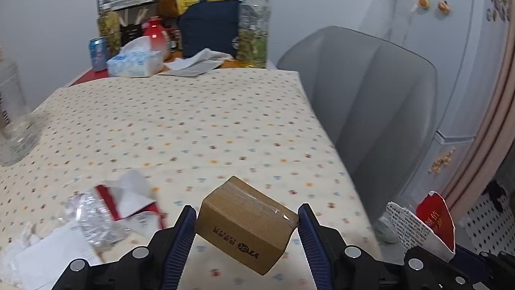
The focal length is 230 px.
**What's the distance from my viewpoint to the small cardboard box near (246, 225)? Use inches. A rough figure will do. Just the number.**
4

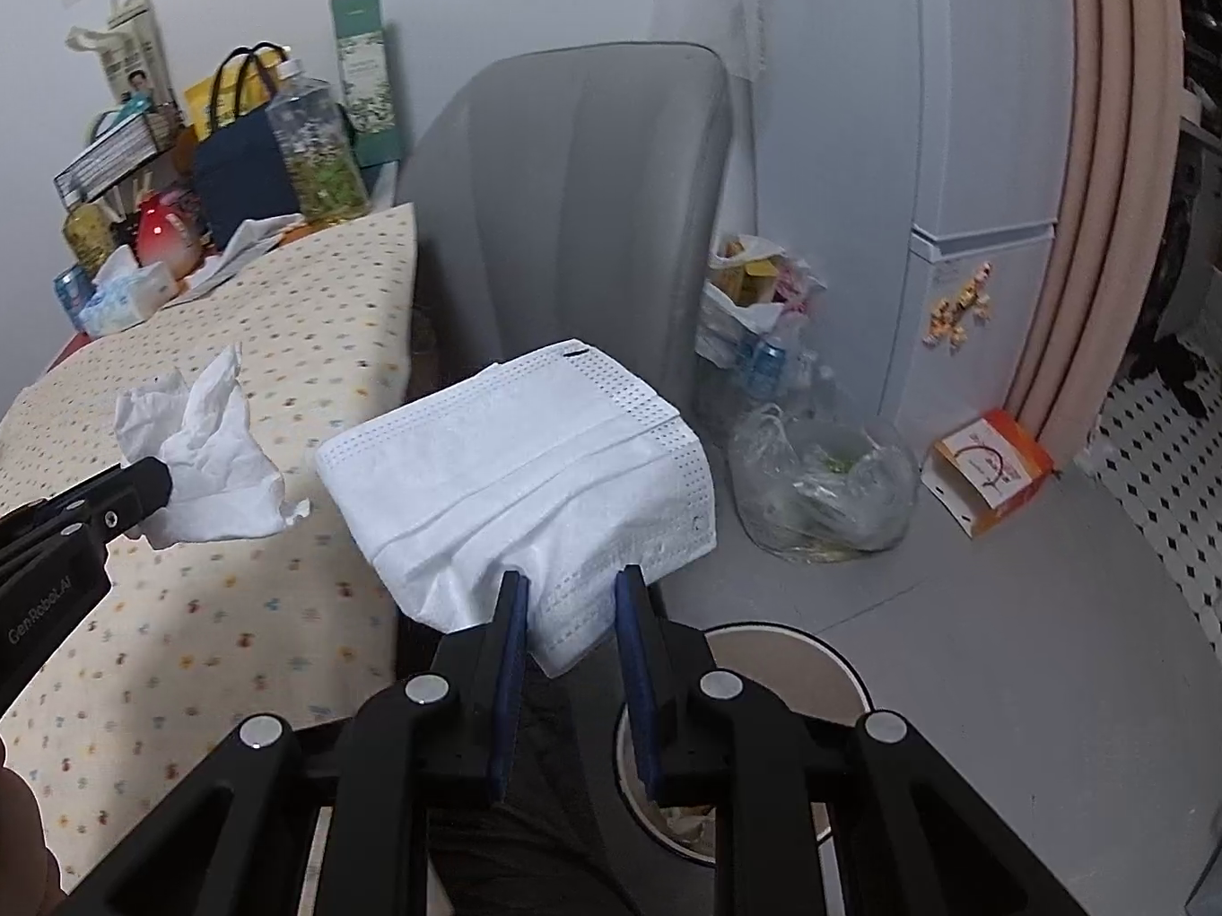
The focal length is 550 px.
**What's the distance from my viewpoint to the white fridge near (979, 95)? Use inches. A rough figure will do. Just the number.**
20

